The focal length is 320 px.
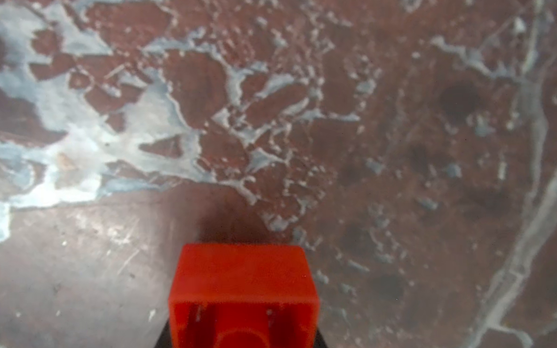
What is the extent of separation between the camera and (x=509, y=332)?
114 mm

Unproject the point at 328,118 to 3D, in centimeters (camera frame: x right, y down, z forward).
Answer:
(1.2, -1.4, 8.2)

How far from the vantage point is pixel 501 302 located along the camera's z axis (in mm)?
110

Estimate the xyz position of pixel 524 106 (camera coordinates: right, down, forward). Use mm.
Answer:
(62, -17, 88)

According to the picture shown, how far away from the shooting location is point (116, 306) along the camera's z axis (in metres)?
0.09

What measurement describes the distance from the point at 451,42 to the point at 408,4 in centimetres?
1.4

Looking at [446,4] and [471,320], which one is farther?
[471,320]

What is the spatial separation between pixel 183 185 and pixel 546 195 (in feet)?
0.33

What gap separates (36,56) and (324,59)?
0.07 m

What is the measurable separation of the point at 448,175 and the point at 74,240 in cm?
10.5

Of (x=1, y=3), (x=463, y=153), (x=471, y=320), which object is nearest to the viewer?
(x=1, y=3)

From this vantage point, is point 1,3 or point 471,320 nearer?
point 1,3

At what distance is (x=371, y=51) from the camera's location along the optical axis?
3.08 inches

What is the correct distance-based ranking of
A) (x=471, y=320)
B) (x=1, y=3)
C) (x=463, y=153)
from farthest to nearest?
(x=471, y=320), (x=463, y=153), (x=1, y=3)

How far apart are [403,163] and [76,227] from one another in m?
0.09

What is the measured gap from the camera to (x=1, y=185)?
0.08 m

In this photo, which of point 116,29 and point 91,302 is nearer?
point 116,29

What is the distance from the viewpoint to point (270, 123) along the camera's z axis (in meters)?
0.08

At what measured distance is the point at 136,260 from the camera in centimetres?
8.9

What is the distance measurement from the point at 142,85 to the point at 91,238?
0.144ft

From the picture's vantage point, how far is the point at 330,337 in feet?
0.35

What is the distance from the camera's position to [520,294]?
11.0 cm

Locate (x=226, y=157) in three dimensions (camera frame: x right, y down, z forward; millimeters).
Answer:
(-14, -4, 82)
